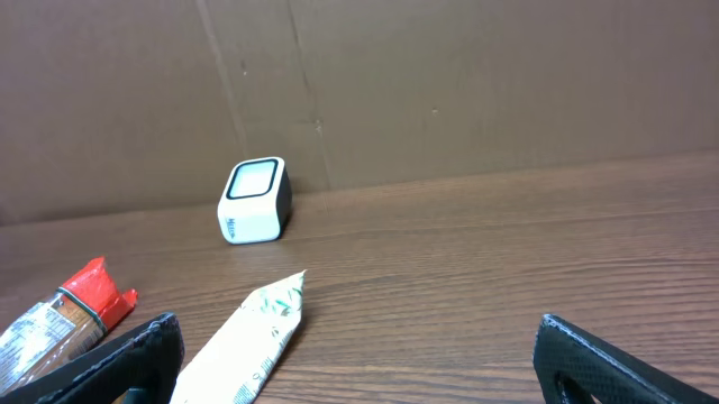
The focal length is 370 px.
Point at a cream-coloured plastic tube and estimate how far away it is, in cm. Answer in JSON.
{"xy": [223, 377], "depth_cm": 27.9}
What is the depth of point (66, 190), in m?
0.756
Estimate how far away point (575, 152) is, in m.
0.562
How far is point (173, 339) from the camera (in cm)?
9.1
